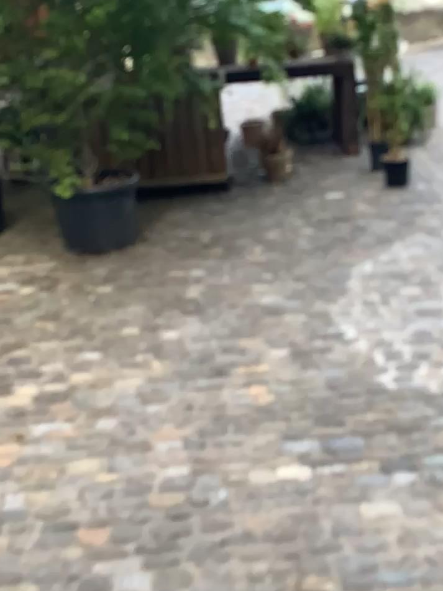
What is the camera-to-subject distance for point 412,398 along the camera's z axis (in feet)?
11.2

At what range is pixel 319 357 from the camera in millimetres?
3847

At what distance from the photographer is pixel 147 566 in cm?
262

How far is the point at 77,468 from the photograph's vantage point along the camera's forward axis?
3.15 meters

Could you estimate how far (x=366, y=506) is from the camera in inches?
110

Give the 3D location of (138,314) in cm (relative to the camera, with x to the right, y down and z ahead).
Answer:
(-38, 9, 448)

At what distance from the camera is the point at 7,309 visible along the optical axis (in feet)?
15.3

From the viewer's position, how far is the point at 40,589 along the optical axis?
2.57 metres

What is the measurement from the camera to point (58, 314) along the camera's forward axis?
4.57 m

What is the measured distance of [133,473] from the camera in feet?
10.1
